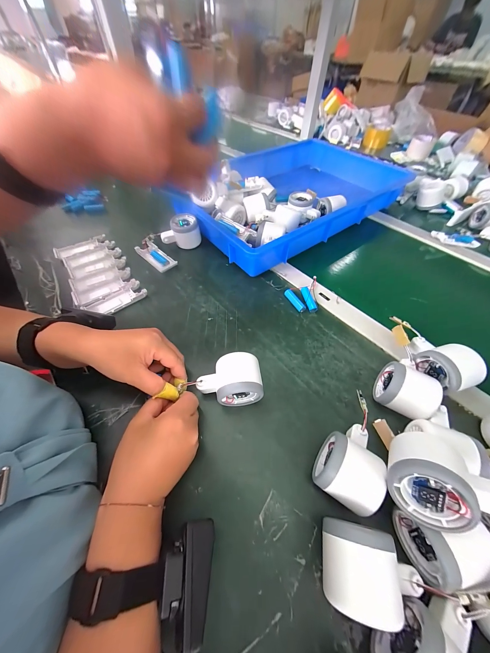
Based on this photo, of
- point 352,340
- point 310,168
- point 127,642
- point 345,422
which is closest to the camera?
point 127,642

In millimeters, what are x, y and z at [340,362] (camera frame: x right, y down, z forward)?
(147, 55, 338)

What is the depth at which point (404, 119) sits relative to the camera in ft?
2.899

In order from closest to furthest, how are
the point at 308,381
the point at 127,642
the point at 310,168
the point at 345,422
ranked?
1. the point at 127,642
2. the point at 345,422
3. the point at 308,381
4. the point at 310,168

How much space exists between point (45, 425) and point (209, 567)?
0.655ft

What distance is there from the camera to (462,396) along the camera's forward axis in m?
0.304

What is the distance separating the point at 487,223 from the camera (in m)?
0.506

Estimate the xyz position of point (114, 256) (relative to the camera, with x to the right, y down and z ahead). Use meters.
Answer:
(-0.276, -0.148, 0.463)

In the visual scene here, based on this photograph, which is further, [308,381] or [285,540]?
[308,381]

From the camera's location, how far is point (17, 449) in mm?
183

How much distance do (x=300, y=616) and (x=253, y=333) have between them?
0.990 feet

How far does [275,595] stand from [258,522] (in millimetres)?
52

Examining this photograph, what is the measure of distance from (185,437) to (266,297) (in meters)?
0.275

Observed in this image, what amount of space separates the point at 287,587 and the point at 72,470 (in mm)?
230

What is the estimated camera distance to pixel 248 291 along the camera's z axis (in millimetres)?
420

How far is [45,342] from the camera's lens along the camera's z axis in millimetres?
252

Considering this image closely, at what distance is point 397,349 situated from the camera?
0.336 m

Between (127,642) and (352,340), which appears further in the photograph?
(352,340)

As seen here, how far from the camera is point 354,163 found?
0.667 m

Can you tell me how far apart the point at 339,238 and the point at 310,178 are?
235mm

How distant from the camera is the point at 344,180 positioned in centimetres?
67.8

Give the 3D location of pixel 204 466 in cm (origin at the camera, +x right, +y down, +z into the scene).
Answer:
(-4.8, 16.4, 25.8)
